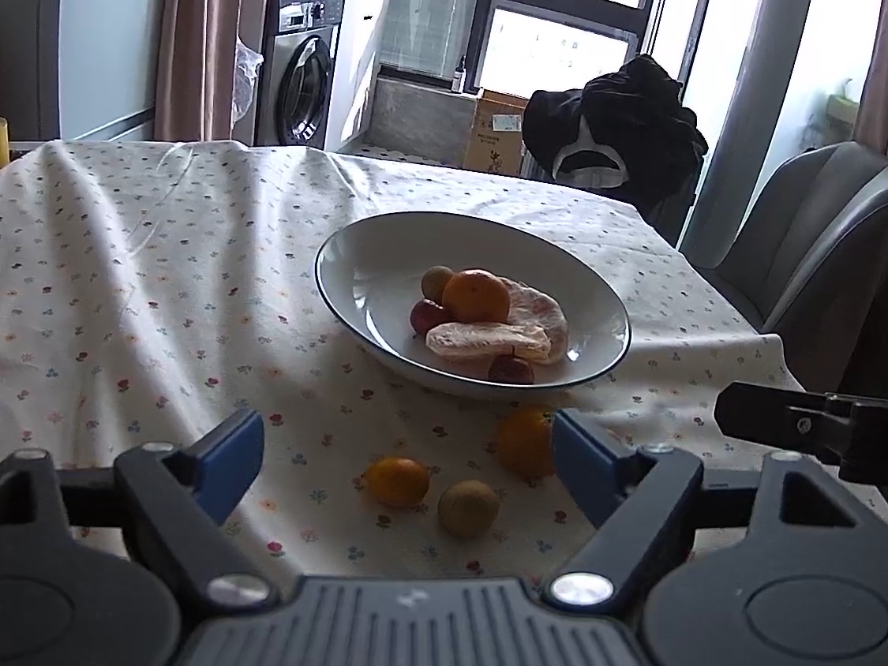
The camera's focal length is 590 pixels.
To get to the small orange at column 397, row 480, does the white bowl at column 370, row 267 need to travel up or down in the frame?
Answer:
down
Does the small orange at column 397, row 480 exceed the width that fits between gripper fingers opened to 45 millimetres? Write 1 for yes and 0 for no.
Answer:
0
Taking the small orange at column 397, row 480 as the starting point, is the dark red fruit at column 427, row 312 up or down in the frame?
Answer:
up
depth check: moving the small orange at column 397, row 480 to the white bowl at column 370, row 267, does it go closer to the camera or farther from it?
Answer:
farther
